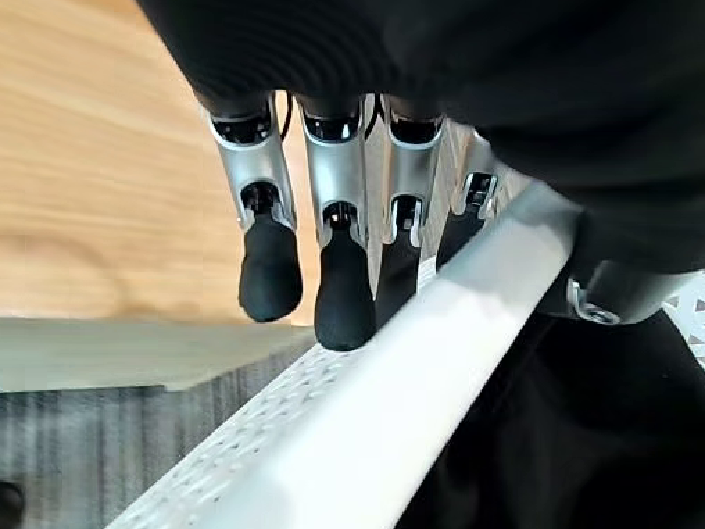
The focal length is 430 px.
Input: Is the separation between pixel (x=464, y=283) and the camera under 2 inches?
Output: No
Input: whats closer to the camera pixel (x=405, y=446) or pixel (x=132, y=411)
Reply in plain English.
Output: It looks like pixel (x=405, y=446) is nearer.
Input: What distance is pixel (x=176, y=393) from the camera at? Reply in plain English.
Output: Maybe 25.4 inches.
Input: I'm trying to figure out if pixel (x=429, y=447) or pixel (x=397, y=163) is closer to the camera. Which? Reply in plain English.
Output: The closer one is pixel (x=429, y=447).
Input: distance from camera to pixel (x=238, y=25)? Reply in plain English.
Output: 2.6 inches or so.
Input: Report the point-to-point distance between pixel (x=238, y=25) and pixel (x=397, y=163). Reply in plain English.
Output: The distance is about 2.7 inches.
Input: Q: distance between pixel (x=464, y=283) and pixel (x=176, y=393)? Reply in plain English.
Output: Estimated: 25.6 inches.
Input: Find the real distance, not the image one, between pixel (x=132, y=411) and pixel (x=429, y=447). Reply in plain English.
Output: roughly 25.3 inches
